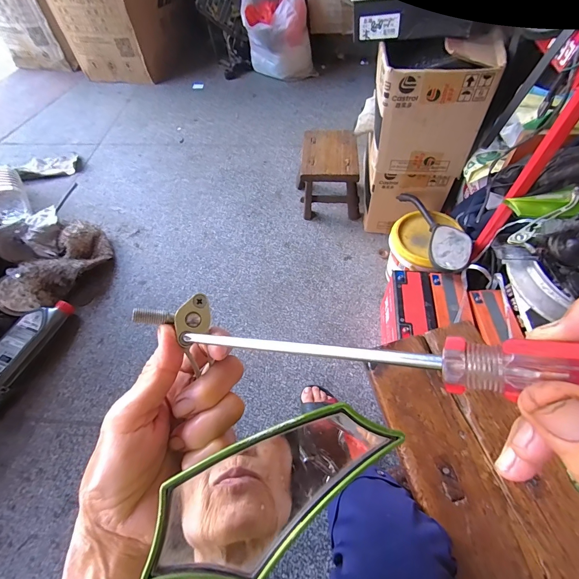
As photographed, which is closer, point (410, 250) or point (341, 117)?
point (410, 250)

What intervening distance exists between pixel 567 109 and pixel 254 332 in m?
0.730

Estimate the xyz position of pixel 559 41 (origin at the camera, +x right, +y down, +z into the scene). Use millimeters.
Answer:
(387, -356, 452)

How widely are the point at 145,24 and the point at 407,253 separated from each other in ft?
5.321

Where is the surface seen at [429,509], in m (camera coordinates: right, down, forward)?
(0.132, 0.206, 0.296)

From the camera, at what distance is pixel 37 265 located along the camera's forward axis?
0.886m

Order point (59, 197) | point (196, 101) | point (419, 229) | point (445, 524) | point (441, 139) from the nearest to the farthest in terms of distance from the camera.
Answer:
point (445, 524) → point (441, 139) → point (419, 229) → point (59, 197) → point (196, 101)

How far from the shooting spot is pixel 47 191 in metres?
1.165

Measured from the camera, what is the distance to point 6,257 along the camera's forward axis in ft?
3.049

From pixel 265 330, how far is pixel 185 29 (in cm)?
167.4

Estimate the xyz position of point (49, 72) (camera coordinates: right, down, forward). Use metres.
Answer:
(-1.300, -1.177, 1.710)

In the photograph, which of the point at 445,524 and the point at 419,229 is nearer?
the point at 445,524

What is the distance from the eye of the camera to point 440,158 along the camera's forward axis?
0.718 meters

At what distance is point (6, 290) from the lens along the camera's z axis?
2.792 feet

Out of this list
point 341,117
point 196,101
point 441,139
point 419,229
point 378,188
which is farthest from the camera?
point 196,101

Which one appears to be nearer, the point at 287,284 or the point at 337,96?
the point at 287,284

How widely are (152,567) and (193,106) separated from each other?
1695 millimetres

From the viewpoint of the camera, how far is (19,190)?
1102 millimetres

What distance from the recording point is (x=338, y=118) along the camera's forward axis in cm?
133.7

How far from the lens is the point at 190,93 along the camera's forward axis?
1546 mm

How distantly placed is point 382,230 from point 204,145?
0.825m

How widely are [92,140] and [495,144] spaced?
4.941 ft

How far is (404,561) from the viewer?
0.239 metres
